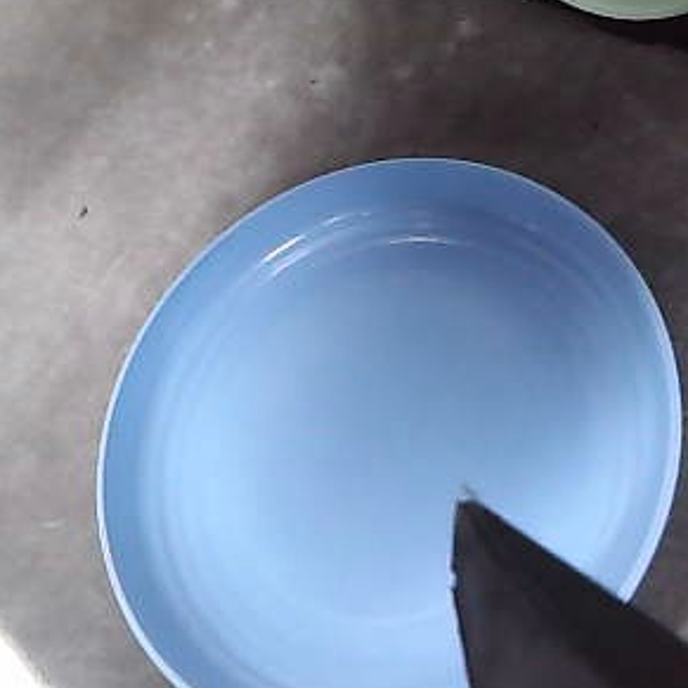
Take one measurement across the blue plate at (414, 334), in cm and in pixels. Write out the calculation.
Real size ≈ 19.6 cm
Edge pixels: (153, 657), (615, 244)
Size in pixels = √((615 − 153)² + (657 − 244)²) = 620 px
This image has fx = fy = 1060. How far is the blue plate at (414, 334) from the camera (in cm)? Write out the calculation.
Distance = focal length × real size / size in pixels = 1060 × 19.6 / 620 = 33.5 cm
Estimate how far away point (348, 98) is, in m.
0.44
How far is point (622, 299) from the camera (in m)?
0.32
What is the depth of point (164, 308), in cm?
40.7
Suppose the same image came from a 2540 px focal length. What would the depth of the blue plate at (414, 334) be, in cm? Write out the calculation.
Distance = focal length × real size / size in pixels = 2540 × 19.6 / 620 = 80.3 cm
